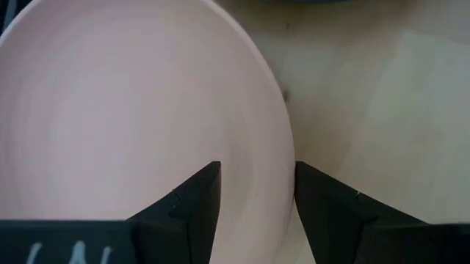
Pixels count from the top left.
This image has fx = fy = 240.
Along the viewing direction, how far away is the peach-pink plate at pixel (110, 110)? (Unit: cm)
Answer:
14.5 centimetres
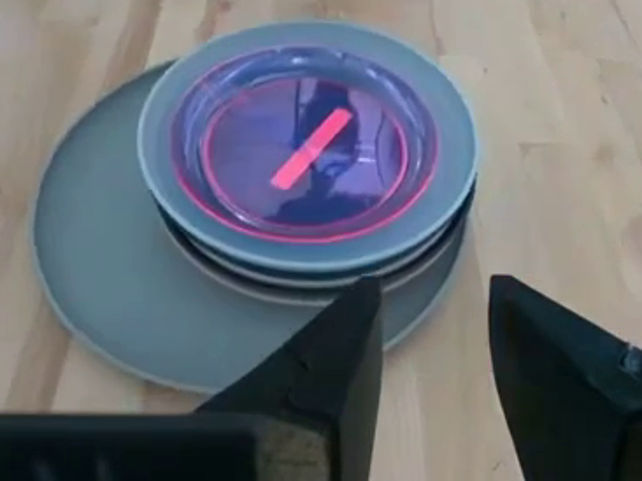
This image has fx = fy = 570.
Along the viewing direction, how far away is the translucent red plate at pixel (306, 144)? (Unit: cm)
Answer:
33.5 centimetres
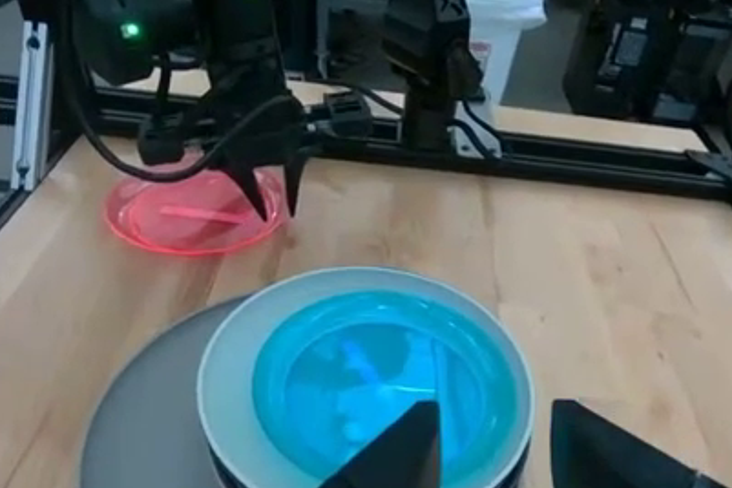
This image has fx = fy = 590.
Along the viewing direction, how far away is the cyan plate at pixel (369, 384)? (Unit: cm)
Answer:
36.7 centimetres
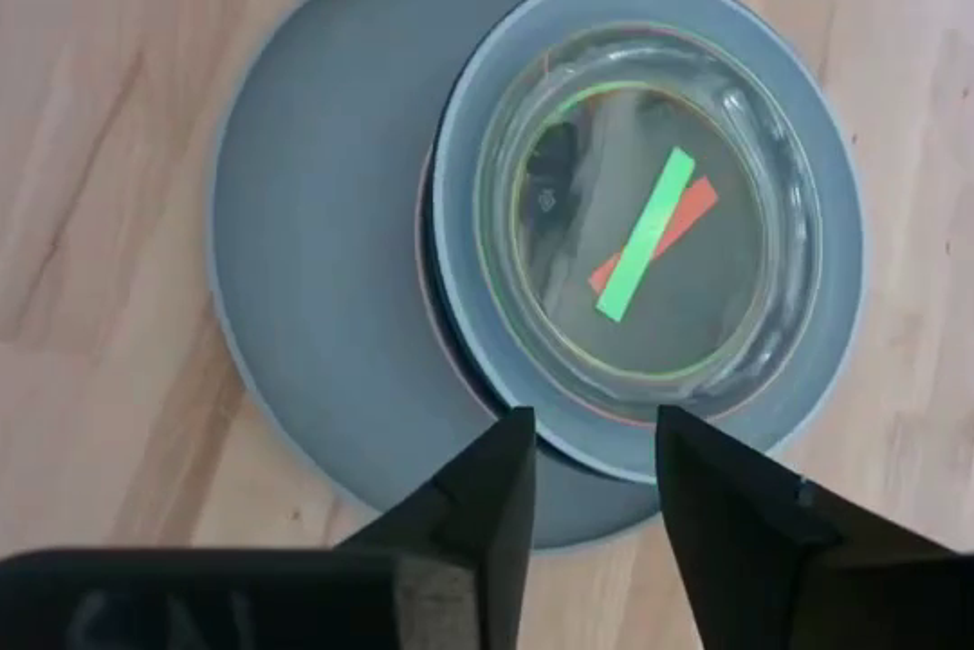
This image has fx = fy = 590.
Along the viewing direction, how far away is the small translucent plates at pixel (749, 235)? (Unit: cm)
Answer:
25.0 centimetres
